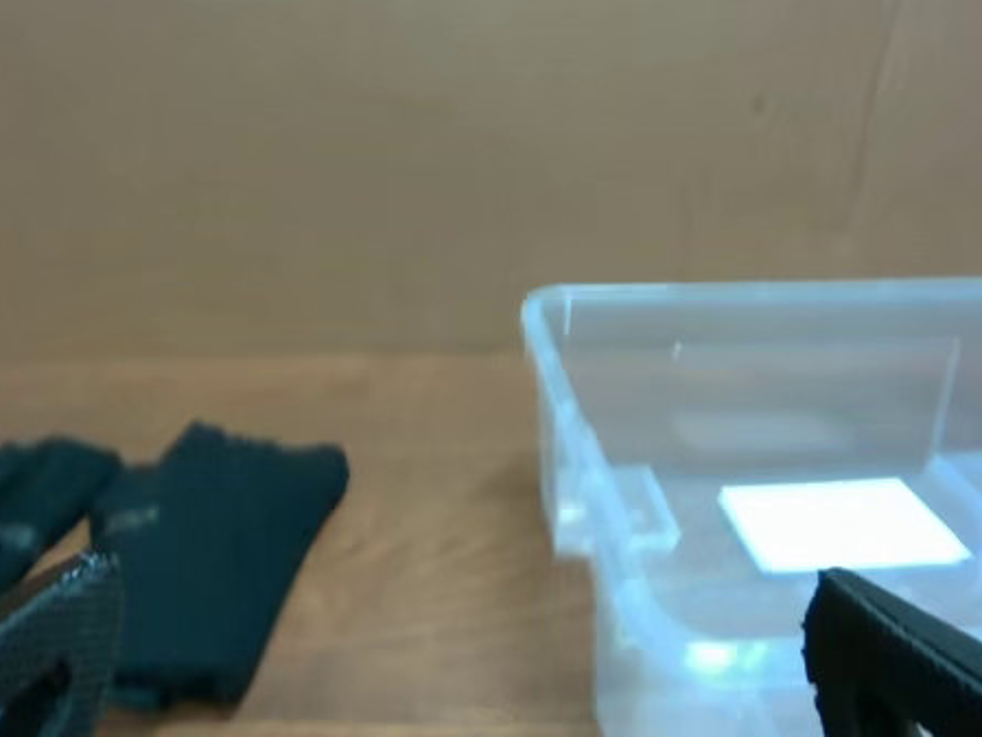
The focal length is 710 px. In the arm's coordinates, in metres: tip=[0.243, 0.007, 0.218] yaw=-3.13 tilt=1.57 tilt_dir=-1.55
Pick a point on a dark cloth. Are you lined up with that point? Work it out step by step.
Dark cloth: at (206, 519)
Going straight down, the gripper lands: below the image
Error right in the image ≈ -0.139 m
Error up in the image ≈ 0.238 m
Image right, in the arm's axes = (cos(yaw), sin(yaw)) = (cos(-3.13), sin(-3.13)) = (-1.000, -0.012)
Image up, in the arm's axes = (-sin(yaw), cos(yaw)) = (0.012, -1.000)
Move = error right * image right + error up * image up = -0.139 * (-1.000, -0.012) + 0.238 * (0.012, -1.000) = (0.142, -0.236) m
New position = tip + move = (0.243, 0.007) + (0.142, -0.236) = (0.385, -0.229) m
Distance to move = sqrt(0.142^2 + (-0.236)^2) = 0.275 m
Lined up (within 0.02 m)? 0.275 >= 0.02, so no
